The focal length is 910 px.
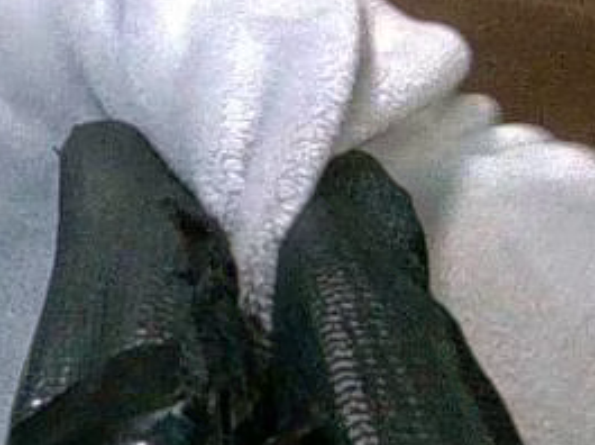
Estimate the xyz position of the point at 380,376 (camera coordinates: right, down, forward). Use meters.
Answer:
(0.005, 0.010, 0.064)

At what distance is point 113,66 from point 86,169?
23 mm

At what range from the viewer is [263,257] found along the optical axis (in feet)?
0.243

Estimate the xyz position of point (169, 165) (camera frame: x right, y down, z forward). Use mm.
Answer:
(-11, -5, 81)

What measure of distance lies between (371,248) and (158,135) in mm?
25

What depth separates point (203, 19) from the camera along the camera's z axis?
98mm

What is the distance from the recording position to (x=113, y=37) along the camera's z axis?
10.0cm

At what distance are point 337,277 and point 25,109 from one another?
0.057m

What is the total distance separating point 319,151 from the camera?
0.080 m

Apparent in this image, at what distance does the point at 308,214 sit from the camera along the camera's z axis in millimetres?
75

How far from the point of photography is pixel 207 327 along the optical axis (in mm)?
66

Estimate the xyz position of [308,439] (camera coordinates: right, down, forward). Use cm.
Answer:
(0.0, 1.4, 6.5)

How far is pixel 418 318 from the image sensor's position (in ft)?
0.224

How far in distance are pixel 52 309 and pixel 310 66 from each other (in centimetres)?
3.5

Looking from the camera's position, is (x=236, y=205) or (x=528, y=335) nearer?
(x=236, y=205)

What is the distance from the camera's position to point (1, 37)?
0.110m

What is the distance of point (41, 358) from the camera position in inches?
2.54

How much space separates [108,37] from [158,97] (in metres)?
0.016

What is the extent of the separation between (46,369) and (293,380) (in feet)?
0.057
